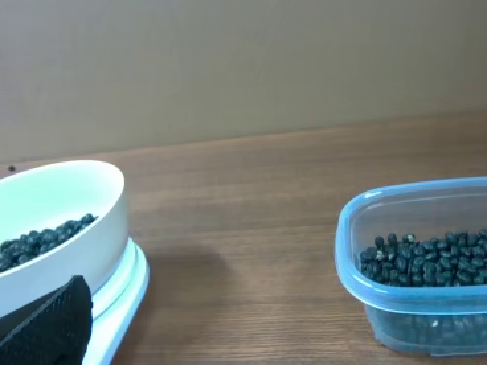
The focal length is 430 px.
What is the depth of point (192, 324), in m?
0.338
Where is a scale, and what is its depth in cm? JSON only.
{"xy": [117, 298], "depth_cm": 33.9}
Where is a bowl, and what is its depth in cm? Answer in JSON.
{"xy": [432, 322], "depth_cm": 25.7}
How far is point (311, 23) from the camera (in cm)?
56.7
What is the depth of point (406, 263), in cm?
31.8
